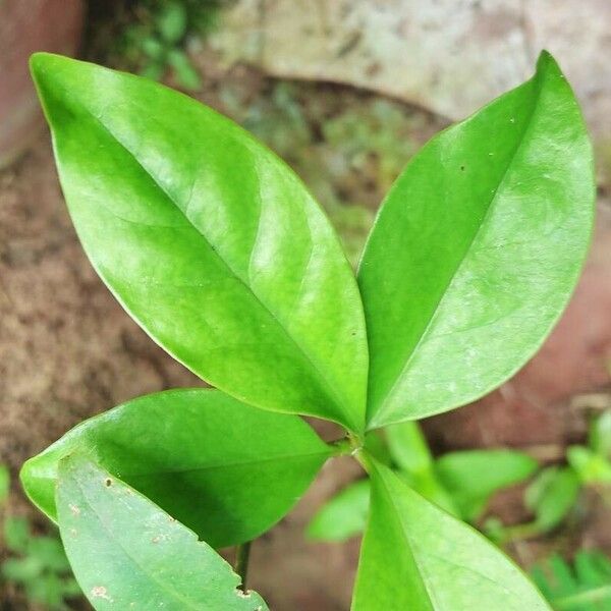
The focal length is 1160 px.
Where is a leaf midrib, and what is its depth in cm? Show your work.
Pixel: (464, 256)
Opposite edges: (373, 427), (541, 85)
Span in the image = sqrt((541 - 373)^2 + (427 - 85)^2) = 381 px
Real span ≈ 7.8 cm
Distance from the camera = focal length * real span / span in the image = 1160 * 7.8 / 381 = 23.7 cm
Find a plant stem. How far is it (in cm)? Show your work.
Pixel: (242, 563)
Opposite edges: (242, 591), (243, 543)
Span in the image = sqrt((243 - 242)^2 + (591 - 543)^2) = 48 px
Real span ≈ 1.1 cm
Distance from the camera = focal length * real span / span in the image = 1160 * 1.1 / 48 = 26.6 cm
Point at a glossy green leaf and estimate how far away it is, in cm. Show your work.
Pixel: (209, 240)
Opposite edges: (41, 54), (362, 427)
Span in the image = sqrt((362 - 41)^2 + (427 - 54)^2) = 492 px
Real span ≈ 10.2 cm
Distance from the camera = focal length * real span / span in the image = 1160 * 10.2 / 492 = 24.0 cm
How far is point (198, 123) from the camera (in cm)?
23.6
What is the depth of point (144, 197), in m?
0.238
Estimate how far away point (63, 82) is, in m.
0.231
